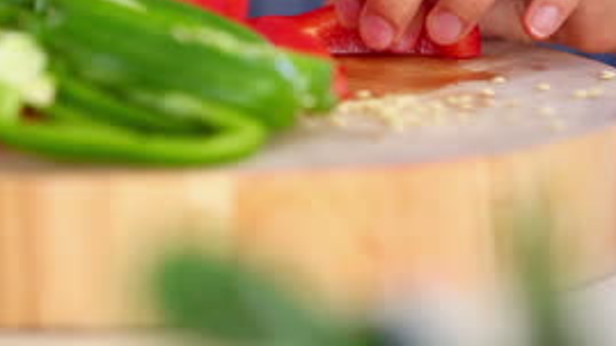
The green pepper strip located at [120, 138]: more than 20 inches from the lens or not?

Yes.

Report the depth value at the spot at [191, 120]. Answer in inches. Leave out the unit.

31.5

Does the camera see the red bell pepper located at [353, 40] from a shorter distance than the spot at [161, 83]?

No.

Distance of the spot at [99, 248] from camera < 51 inches?

Yes.

